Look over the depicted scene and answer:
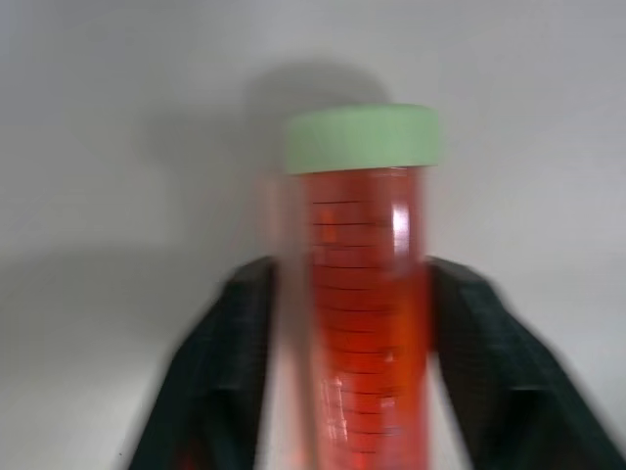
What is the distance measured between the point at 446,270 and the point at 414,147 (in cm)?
2.9

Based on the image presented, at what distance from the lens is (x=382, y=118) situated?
0.078 metres

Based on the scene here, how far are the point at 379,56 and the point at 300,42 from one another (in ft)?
0.066

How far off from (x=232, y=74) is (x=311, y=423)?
0.314ft

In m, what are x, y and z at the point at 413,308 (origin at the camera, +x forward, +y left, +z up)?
(0.087, -0.022, -0.017)

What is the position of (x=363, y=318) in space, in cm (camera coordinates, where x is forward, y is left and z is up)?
(8.6, -1.1, -1.8)

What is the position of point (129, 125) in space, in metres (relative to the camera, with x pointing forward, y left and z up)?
(0.099, 0.047, 0.028)

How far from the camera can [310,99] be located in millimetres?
98

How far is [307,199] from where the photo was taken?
8.9 centimetres

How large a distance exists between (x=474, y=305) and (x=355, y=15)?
7.7 cm

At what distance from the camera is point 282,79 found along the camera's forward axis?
3.87 inches

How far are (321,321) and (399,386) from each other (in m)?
0.023

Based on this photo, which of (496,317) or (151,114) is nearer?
(496,317)

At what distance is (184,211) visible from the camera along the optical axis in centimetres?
10.0

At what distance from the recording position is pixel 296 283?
0.102 metres

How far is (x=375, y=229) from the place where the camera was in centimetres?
8.2

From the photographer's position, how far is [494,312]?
0.237 feet

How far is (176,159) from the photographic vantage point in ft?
0.325

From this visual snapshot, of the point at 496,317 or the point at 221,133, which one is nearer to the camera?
the point at 496,317
